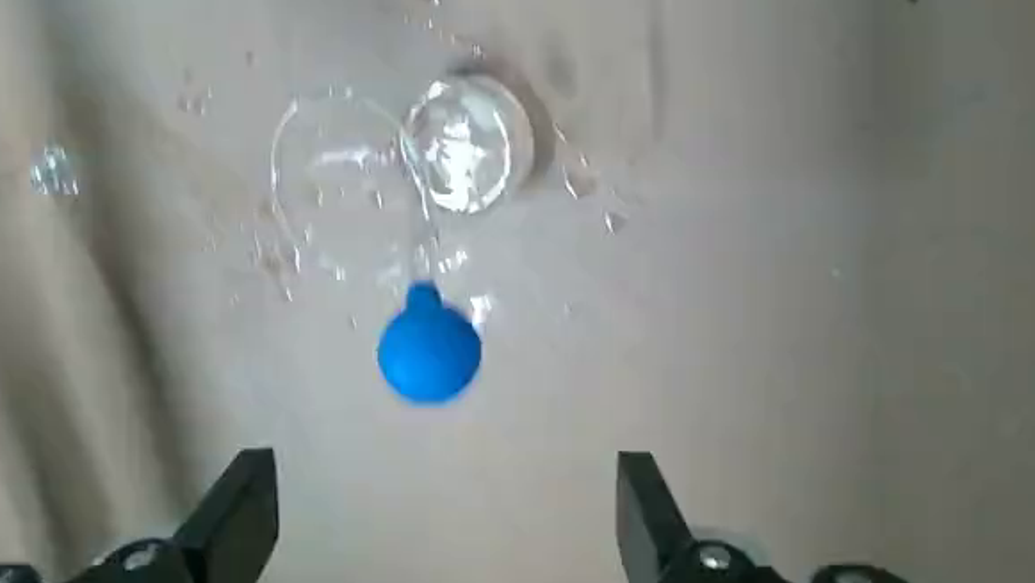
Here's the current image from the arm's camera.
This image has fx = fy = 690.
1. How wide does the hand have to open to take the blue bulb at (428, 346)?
About 3.5 centimeters.
